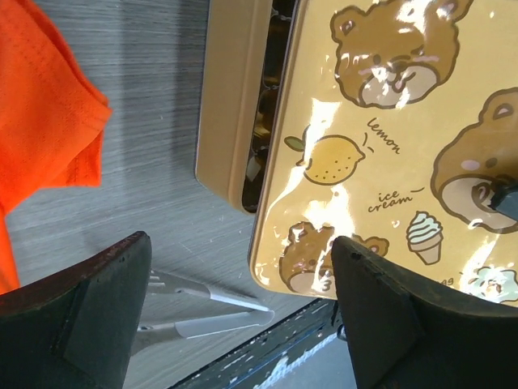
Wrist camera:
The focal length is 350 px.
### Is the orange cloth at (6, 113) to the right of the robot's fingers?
Nope.

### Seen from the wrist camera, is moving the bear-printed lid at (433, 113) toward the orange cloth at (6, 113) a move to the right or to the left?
Left.

